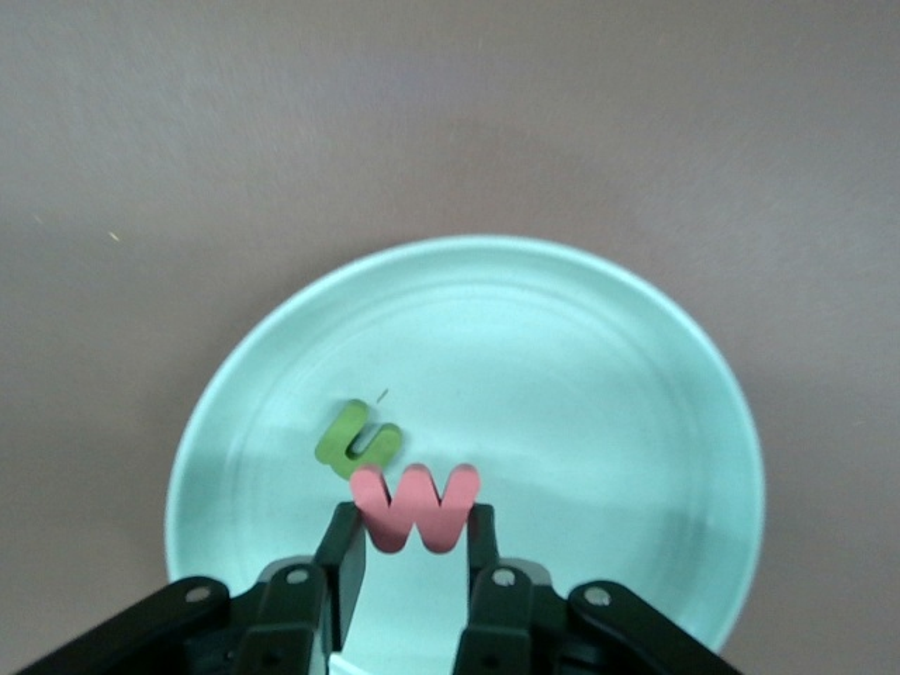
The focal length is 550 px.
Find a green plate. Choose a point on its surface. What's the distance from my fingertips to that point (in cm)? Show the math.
Where the fingertips would meet: at (417, 537), depth ≈ 16.4 cm
Green plate: at (523, 359), depth ≈ 19.2 cm
Ahead = object depth - fingertip depth = 19.2 - 16.4 = 2.8 cm
Right of the fingertips ≈ 3.6 cm
Down from the fingertips ≈ -5.3 cm
Distance = √(ahead² + right² + down²) = √(2.8² + 3.6² + (-5.3)²) = 7.0 cm
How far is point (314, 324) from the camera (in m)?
0.171
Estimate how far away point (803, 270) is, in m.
0.203
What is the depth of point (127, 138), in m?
0.174
